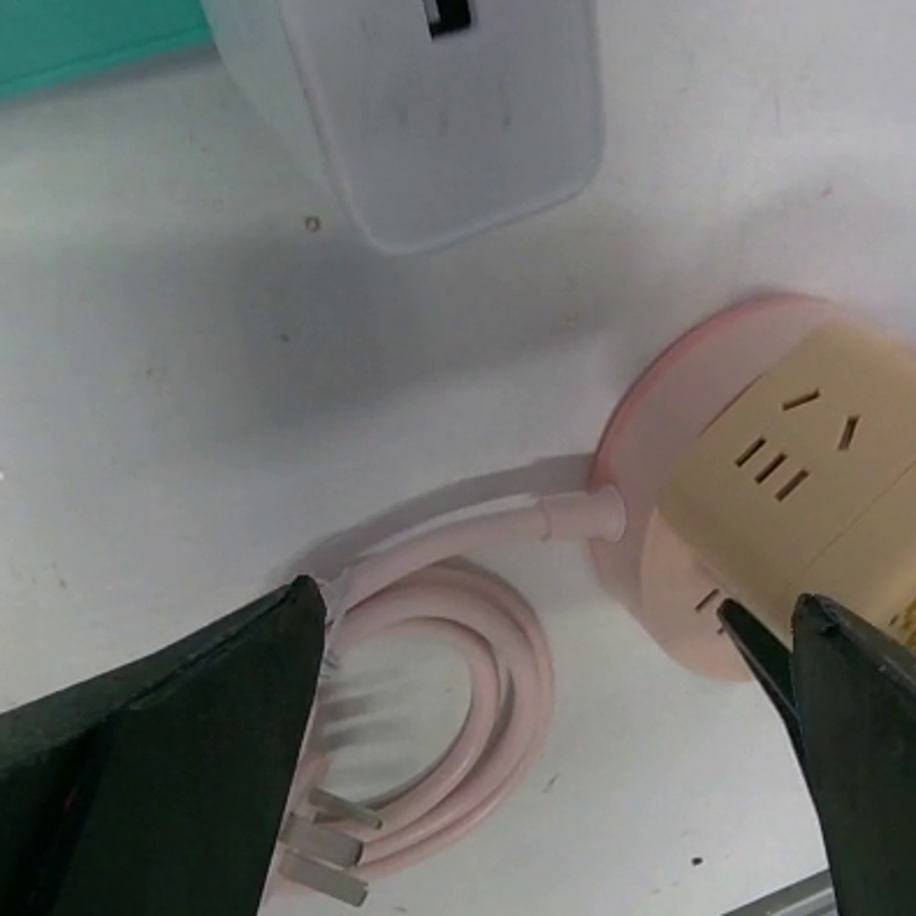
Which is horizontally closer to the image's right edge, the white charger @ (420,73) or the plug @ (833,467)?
the plug
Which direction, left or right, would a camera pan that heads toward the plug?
right
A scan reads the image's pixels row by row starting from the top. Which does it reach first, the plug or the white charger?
the white charger
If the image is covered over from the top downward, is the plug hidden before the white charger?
no
